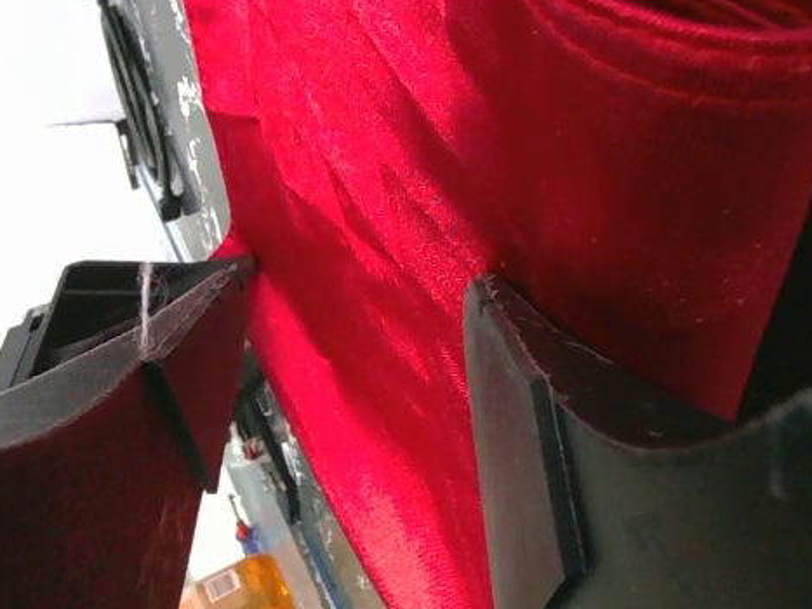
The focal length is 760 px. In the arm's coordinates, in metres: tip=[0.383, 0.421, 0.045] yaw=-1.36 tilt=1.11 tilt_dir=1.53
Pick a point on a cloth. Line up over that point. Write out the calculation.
Cloth: pixel (527, 56)
Where the gripper would land: (452, 251)
Offset right in the image ≈ 0.022 m
Offset up in the image ≈ 0.056 m
Image right, in the arm's axes = (cos(yaw), sin(yaw)) = (cos(-1.36), sin(-1.36)) = (0.209, -0.978)
Image up, in the arm's axes = (-sin(yaw), cos(yaw)) = (0.978, 0.209)
Move = offset right × image right + offset up × image up = 0.022 × (0.209, -0.978) + 0.056 × (0.978, 0.209) = (0.059, -0.010) m
New position = tip + move = (0.383, 0.421) + (0.059, -0.010) = (0.442, 0.411) m
Distance to move = √(0.059² + (-0.010)²) = 0.060 m
Lined up before moving (within 0.02 m)? 0.060 ≥ 0.02, so no
